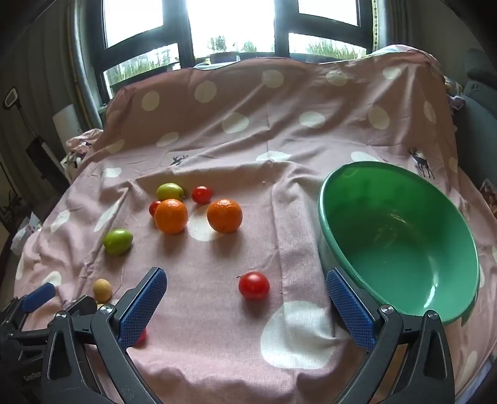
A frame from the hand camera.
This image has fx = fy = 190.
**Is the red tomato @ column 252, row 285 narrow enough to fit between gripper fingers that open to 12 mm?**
No

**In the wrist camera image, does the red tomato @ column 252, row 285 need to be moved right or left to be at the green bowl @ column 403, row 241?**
Right

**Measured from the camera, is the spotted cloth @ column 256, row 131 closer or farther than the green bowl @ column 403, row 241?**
Farther

